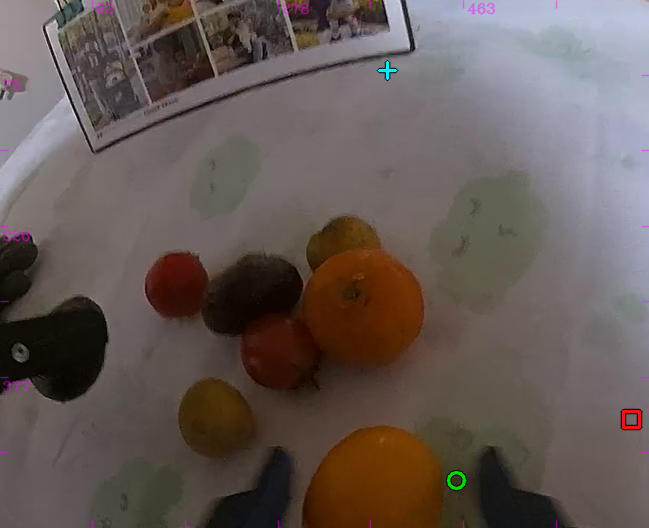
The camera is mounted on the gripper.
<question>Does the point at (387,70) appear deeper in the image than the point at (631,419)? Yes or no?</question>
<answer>yes</answer>
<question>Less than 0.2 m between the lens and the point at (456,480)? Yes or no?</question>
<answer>yes</answer>
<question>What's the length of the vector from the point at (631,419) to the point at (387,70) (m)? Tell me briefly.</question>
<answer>Around 0.252 m, point to point.</answer>
